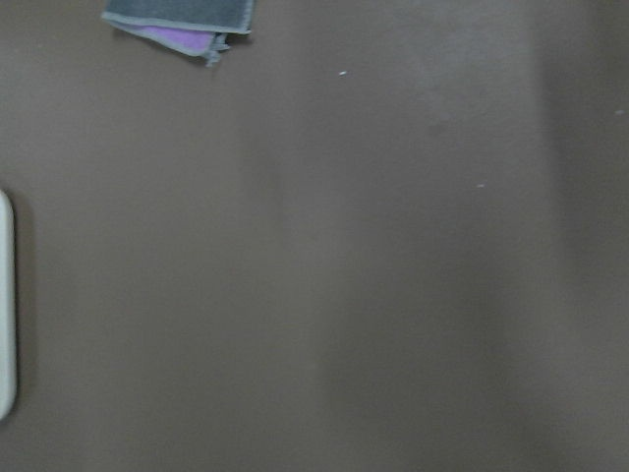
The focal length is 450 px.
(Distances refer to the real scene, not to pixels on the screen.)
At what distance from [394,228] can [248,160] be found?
0.125 metres

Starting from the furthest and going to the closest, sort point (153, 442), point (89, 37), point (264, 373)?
1. point (89, 37)
2. point (153, 442)
3. point (264, 373)

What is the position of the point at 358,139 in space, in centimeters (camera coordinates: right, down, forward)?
(3.1, -6.9, 33.0)

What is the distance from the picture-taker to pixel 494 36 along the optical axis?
1.003 feet

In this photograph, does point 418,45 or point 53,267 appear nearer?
point 418,45

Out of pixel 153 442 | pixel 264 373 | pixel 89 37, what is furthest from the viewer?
pixel 89 37

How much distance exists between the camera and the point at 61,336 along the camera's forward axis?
1.304 feet

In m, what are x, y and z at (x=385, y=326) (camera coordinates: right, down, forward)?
(0.049, 0.065, 0.320)

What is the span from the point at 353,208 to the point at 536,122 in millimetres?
133

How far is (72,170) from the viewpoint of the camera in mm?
400

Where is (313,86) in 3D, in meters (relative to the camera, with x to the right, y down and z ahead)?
(-0.002, -0.111, 0.340)

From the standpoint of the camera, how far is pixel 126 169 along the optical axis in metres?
0.384

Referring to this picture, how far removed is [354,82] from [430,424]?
0.246 metres

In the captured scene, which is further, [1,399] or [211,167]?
[1,399]

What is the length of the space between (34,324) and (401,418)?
0.328 meters

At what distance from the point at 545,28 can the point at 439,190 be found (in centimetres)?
12.5

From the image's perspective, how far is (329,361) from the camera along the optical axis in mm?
330

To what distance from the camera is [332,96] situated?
336mm

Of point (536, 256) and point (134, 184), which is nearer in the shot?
point (536, 256)

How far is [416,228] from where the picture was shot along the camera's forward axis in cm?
31.6

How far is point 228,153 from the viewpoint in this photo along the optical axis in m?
0.358

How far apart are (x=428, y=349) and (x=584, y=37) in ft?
0.744

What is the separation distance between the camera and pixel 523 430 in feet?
0.959
